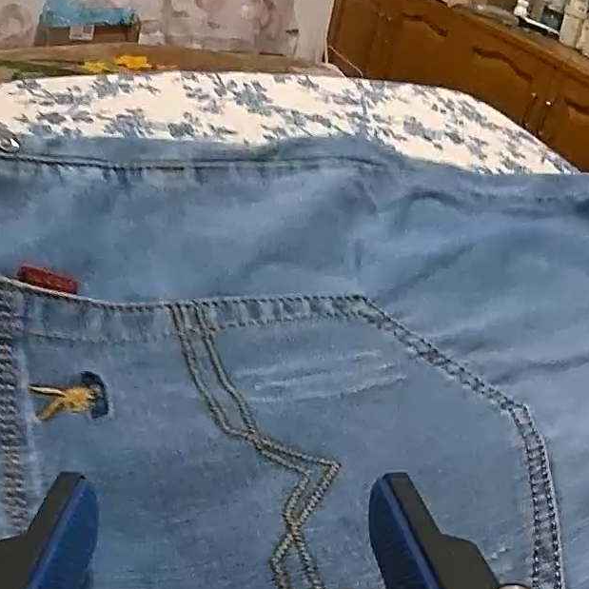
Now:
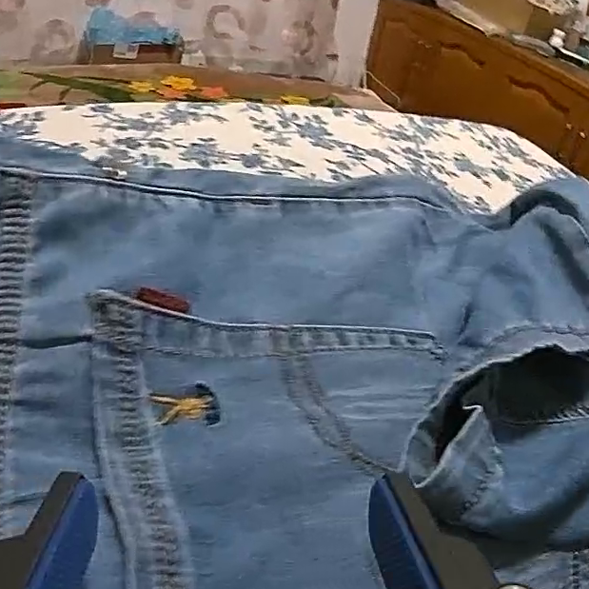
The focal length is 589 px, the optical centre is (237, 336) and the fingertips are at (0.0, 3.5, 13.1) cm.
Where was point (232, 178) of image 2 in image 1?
[139, 144]
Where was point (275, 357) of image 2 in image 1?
[175, 337]
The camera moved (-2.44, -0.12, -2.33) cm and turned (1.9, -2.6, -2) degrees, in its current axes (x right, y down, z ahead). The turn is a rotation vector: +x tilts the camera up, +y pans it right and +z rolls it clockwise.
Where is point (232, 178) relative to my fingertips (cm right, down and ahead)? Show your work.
In image 1: (139, 144)
Lens distortion: small
Corrected for the turn = (139, 144) rotated by (-1.9, 2.6, 2) degrees = (173, 164)
Shift in x = 173 - 232 = -59 px
Pixels from centre = 173 - 237 = -64 px
Depth = (focal length * move right - pixels from centre * move ahead) / shift = (589 * (-2.44) - (-64) * (-2.33)) / (-59) = (-1437.16 - 149.12) / (-59) = -1586.28 / (-59) = 26.9 cm
Right of the camera ≈ -0.2 cm
Down from the camera ≈ -7.4 cm
From the fingertips = (right, down, depth) - fingertips = (-0.2, -7.4, 26.9) - (0.0, 3.5, 13.1) = (-0.2, -10.9, 13.8) cm
Would the fingertips close on that exact spot? no
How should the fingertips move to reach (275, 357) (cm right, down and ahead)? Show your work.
In image 1: (175, 337)
Lens distortion: small
Corrected for the turn = (175, 337) rotated by (-1.9, 2.6, 2) degrees = (202, 355)
Shift in x = 202 - 275 = -73 px
Pixels from centre = 202 - 237 = -35 px
Depth = (focal length * move right - pixels from centre * move ahead) / shift = (589 * (-2.44) - (-35) * (-2.33)) / (-73) = (-1437.16 - 81.55) / (-73) = -1518.71 / (-73) = 20.8 cm
Right of the camera = (x - centre x) * depth / focal length = (275 - 237) * 20.8 / 589 = 1.3 cm
Down from the camera = (y - centre y) * depth / focal length = (357 - 336) * 20.8 / 589 = 0.7 cm
From the fingertips = (right, down, depth) - fingertips = (1.3, 0.7, 20.8) - (0.0, 3.5, 13.1) = (1.3, -2.8, 7.7) cm
Would the fingertips close on that exact spot? no
